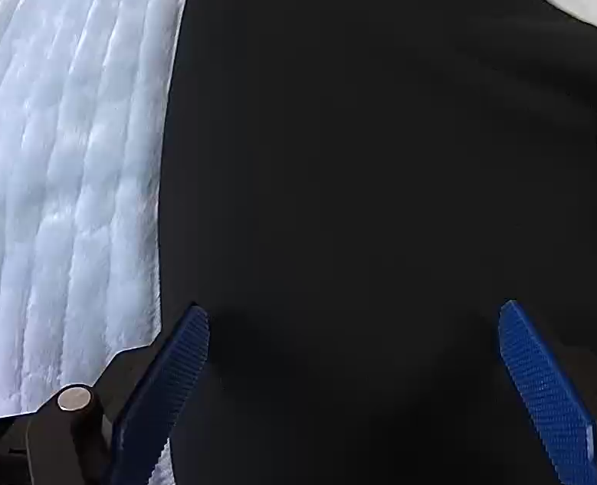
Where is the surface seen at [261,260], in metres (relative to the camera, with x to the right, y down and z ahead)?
(-0.011, 0.006, 0.140)

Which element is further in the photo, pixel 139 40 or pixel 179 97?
pixel 139 40

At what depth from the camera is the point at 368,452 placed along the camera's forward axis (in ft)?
0.393

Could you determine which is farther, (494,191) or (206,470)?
(494,191)

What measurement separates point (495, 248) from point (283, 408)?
0.278 ft

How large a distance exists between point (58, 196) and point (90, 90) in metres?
0.061

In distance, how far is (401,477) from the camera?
0.385ft

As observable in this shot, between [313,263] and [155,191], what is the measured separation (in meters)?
0.092

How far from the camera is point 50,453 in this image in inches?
2.51

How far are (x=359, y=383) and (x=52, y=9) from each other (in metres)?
0.267

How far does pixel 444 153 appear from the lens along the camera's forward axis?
156 mm

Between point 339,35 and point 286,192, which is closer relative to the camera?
point 286,192

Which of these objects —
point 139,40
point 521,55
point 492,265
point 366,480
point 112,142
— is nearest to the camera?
point 366,480

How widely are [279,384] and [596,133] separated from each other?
0.160 metres

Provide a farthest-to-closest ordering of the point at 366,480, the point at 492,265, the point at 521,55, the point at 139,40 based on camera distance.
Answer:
the point at 139,40
the point at 521,55
the point at 492,265
the point at 366,480

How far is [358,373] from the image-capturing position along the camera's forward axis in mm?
128

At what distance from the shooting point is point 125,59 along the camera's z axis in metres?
0.226

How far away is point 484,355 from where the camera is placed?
5.17 inches

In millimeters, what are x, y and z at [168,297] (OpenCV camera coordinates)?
(-42, 18, 146)

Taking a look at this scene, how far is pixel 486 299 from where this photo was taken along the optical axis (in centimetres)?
13.9

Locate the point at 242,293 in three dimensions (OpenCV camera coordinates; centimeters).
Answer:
(-1.6, 1.5, 13.6)

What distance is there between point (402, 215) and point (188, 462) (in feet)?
0.328

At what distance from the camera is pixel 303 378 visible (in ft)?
0.415
